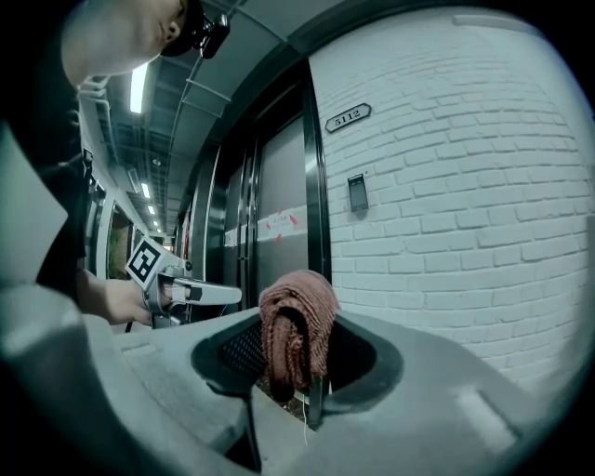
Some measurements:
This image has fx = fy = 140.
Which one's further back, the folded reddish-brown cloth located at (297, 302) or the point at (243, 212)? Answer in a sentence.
Seen from the camera, of the folded reddish-brown cloth located at (297, 302) and the point at (243, 212) the further one is the point at (243, 212).
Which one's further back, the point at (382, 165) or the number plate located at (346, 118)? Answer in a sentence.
Seen from the camera, of the point at (382, 165) and the number plate located at (346, 118) the further one is the number plate located at (346, 118).
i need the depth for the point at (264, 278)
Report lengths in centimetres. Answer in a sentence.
The point at (264, 278) appears at a camera distance of 120.4cm.
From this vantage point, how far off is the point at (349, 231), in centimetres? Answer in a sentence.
The point at (349, 231) appears at a camera distance of 56.6cm.
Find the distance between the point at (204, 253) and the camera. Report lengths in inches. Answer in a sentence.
The point at (204, 253) sits 73.4in from the camera.
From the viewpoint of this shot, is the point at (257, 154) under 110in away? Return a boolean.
True
